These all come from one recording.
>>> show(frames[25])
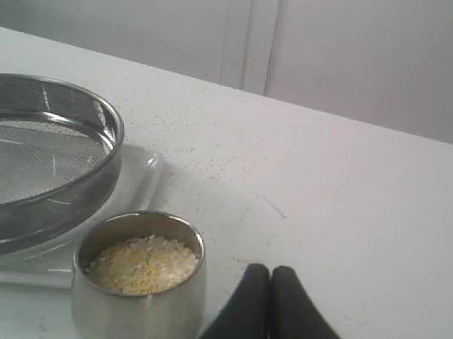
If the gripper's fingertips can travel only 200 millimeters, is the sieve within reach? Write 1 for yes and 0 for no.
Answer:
0
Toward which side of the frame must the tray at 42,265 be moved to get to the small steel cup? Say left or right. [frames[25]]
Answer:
Right.
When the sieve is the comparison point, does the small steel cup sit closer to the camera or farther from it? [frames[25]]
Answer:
Closer.
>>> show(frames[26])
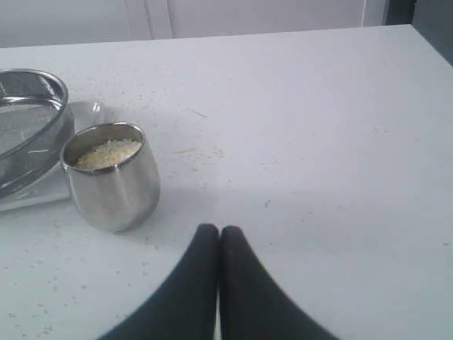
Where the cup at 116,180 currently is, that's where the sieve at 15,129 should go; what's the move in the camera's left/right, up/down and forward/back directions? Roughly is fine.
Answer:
Right 176 millimeters, down 50 millimeters, back 188 millimeters.
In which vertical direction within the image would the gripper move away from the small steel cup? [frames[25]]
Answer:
Up.
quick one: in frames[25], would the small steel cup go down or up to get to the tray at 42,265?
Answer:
Up.
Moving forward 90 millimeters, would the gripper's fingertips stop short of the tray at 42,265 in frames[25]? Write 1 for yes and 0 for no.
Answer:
1
